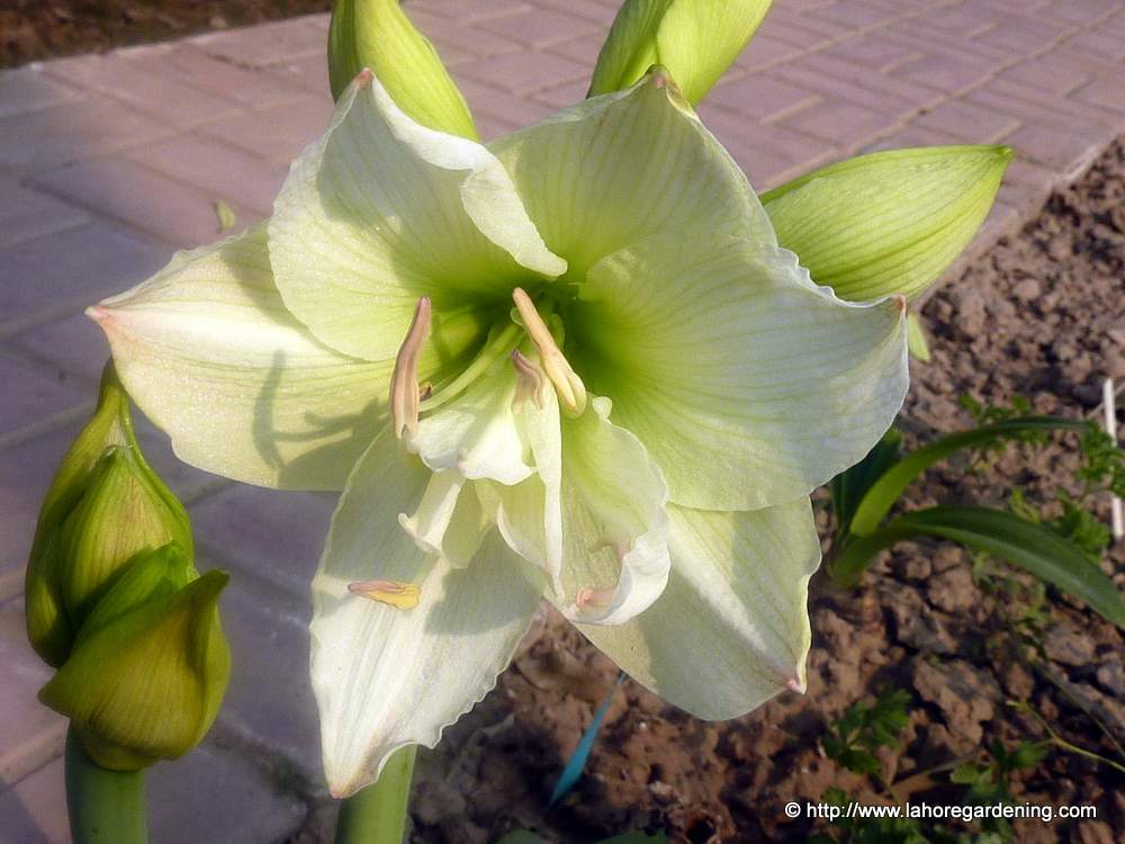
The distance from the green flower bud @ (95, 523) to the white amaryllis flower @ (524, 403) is 0.097 metres.
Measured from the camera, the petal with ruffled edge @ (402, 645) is 0.397 metres away.
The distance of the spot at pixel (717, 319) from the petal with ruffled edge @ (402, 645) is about 0.099 metres.
